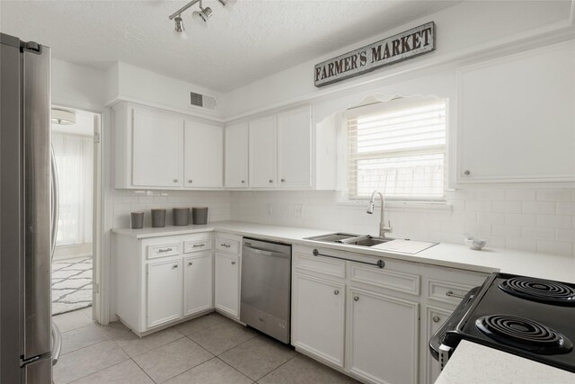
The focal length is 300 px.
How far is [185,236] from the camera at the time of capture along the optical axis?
310 centimetres

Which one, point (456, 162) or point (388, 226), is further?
point (388, 226)

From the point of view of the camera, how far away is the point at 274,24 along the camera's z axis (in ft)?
7.81

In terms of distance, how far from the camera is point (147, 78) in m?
3.22

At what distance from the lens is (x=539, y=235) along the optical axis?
2.00 metres

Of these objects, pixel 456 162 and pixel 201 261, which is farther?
pixel 201 261

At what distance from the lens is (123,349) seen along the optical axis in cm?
262

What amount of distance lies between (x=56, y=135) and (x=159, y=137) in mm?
3823

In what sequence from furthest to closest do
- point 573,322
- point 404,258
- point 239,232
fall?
point 239,232 → point 404,258 → point 573,322

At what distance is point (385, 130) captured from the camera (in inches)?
111

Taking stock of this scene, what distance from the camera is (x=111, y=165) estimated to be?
3240 mm

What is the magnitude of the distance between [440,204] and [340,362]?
145cm

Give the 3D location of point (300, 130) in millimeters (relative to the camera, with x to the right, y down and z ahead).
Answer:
(132, -621, 3033)

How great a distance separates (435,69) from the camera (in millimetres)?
2205

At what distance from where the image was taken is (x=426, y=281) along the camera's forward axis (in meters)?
1.81

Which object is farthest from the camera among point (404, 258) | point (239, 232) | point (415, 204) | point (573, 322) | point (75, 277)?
point (75, 277)

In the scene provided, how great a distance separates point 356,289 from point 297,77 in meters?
2.16

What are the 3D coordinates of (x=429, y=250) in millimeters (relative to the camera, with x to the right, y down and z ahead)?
(973, 399, 2039)

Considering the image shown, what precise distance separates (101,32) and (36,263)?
225 cm

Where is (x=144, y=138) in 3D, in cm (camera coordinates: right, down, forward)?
(-152, -56, 316)

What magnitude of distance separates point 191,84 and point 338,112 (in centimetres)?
188

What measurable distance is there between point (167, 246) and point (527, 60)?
125 inches

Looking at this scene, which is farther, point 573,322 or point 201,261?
point 201,261
